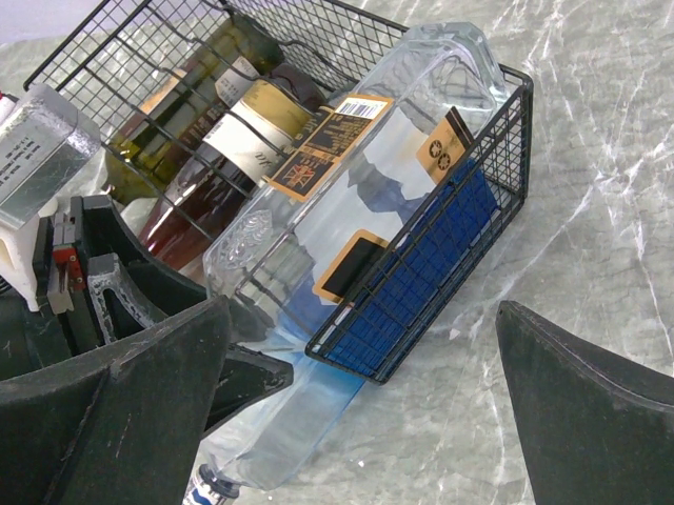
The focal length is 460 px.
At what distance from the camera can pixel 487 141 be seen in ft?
0.84

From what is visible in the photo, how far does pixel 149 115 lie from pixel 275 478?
1.124 feet

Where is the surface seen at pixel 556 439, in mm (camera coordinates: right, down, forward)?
(46, 39, 92)

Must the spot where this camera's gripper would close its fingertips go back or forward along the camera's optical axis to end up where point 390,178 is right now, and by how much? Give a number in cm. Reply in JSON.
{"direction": "forward", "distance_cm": 9.0}

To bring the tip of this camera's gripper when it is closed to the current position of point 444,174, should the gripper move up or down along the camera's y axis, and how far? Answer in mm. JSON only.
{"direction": "up", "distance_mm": 62}

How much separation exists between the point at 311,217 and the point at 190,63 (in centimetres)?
31.1

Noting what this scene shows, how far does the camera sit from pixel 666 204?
1.105 ft

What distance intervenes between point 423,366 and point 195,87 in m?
0.34

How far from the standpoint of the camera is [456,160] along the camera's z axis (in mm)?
255

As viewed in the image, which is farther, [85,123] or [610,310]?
[610,310]

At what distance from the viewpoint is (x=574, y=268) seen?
0.34m

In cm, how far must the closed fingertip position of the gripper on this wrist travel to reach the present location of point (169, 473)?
7.0

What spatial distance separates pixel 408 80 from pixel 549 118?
0.21 meters

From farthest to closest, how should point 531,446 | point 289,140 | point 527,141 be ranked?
point 289,140, point 527,141, point 531,446

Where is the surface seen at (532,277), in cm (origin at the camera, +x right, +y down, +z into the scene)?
(15.7, 2.0, 35.4)

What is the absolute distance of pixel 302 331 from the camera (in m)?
0.25

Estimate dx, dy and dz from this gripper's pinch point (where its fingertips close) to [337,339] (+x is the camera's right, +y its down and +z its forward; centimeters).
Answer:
(-0.7, 3.0, 10.7)

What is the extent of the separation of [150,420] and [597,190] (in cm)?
37.3

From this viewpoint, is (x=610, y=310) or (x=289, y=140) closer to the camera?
(x=610, y=310)

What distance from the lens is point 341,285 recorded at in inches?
9.72

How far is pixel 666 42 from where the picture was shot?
15.08 inches

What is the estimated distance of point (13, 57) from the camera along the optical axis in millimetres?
728

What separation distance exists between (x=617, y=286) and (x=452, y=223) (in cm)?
14.2

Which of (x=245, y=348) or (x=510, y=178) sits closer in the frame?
(x=245, y=348)

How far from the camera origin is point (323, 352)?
0.829 feet

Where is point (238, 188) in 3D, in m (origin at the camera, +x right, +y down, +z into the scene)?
(-0.086, -0.056, 0.413)

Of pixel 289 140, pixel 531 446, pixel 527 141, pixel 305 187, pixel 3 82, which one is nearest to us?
pixel 531 446
